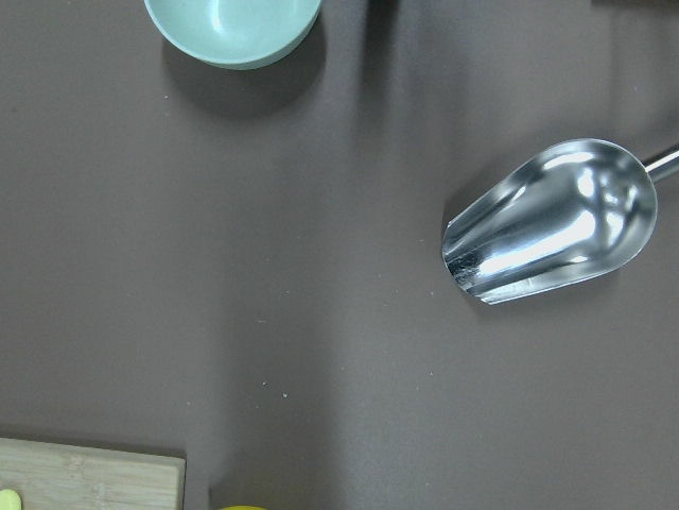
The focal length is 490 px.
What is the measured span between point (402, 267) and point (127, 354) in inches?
9.23

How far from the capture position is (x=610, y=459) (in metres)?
0.38

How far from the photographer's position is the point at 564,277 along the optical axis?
14.19 inches

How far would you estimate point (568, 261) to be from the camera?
35.9cm

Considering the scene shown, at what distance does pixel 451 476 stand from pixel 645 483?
5.81 inches

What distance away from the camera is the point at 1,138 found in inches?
16.20

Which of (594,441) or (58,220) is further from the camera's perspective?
(58,220)

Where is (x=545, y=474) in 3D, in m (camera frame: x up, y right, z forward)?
(-0.171, 0.158, 0.378)

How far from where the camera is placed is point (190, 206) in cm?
40.1

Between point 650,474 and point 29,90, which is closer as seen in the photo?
point 650,474

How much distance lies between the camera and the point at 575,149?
35.1cm

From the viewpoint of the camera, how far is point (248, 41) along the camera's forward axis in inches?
15.62

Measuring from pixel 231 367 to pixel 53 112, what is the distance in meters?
0.26

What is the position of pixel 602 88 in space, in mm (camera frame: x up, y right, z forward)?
(128, 204, 382)

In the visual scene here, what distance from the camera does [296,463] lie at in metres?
0.39

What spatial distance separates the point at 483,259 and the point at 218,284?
210 millimetres

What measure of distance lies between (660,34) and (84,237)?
0.49 metres

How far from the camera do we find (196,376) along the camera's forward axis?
397 mm

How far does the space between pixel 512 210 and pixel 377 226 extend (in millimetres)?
103

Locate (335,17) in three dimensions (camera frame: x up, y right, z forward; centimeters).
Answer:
(19.1, -0.4, 39.7)
